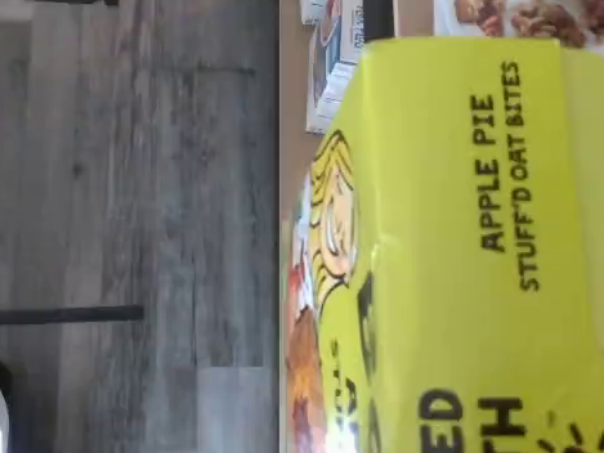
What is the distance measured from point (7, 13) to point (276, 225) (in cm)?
48.9

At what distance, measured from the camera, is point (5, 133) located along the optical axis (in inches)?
41.15

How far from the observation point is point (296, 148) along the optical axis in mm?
1006

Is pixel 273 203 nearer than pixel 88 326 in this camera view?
No

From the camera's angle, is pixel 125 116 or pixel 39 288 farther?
pixel 125 116

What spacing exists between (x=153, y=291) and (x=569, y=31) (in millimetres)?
804

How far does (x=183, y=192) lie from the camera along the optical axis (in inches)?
41.21

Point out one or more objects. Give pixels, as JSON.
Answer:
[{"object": "green box", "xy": [465, 278]}]

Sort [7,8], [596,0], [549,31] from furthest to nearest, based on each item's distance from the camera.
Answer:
[7,8]
[549,31]
[596,0]

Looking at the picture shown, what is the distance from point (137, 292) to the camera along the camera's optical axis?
1.004 m

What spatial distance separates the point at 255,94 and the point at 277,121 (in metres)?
0.053

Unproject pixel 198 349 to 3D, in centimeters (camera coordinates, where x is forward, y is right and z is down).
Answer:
(99.3, -13.2, 15.7)

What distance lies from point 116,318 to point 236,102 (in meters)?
0.341

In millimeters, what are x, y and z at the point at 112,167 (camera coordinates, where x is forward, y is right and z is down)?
(1046, -257, -79)

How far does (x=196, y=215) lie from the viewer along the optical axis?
1040 millimetres

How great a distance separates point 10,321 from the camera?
98.0 centimetres

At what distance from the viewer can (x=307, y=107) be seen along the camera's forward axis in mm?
1013

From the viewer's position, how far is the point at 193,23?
111.6 cm
